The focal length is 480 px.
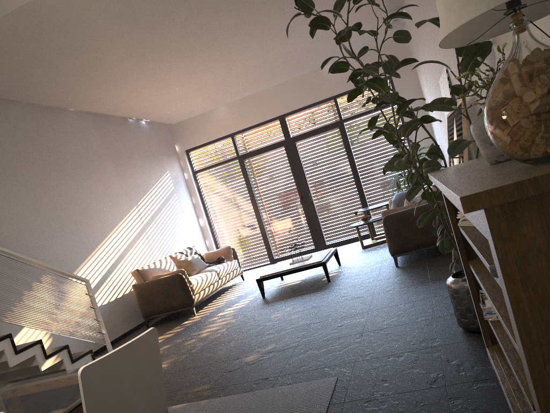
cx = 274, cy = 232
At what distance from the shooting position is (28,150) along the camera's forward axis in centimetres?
630

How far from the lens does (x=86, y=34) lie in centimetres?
475

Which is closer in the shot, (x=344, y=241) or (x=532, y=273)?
(x=532, y=273)

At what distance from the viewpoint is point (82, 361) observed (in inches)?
196

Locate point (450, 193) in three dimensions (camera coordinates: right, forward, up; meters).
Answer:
(0.49, 1.32, 0.11)

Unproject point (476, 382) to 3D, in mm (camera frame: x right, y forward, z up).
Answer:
(1112, 2622, -825)

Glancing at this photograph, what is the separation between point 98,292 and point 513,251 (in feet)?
21.5

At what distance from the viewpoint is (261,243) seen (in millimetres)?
10321

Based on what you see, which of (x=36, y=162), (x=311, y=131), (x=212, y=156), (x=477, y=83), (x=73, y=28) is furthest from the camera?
(x=212, y=156)

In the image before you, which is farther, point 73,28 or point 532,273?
point 73,28

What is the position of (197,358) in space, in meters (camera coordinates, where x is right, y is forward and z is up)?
(-0.78, 4.79, -1.27)

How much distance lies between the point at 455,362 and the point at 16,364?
3685 millimetres

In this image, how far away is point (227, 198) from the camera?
1038cm

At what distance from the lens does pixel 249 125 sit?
9834 mm

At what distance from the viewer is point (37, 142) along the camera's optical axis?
6486 millimetres

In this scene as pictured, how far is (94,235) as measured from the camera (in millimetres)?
7066

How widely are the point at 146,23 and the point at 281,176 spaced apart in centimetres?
535

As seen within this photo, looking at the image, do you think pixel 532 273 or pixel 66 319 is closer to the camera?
pixel 532 273

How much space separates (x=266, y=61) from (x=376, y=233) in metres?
4.02

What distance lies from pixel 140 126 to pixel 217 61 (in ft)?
9.88

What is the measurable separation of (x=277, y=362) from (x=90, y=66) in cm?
408

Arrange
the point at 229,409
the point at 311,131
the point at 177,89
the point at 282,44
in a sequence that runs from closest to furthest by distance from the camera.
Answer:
1. the point at 229,409
2. the point at 282,44
3. the point at 177,89
4. the point at 311,131

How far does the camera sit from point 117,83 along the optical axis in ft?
21.1
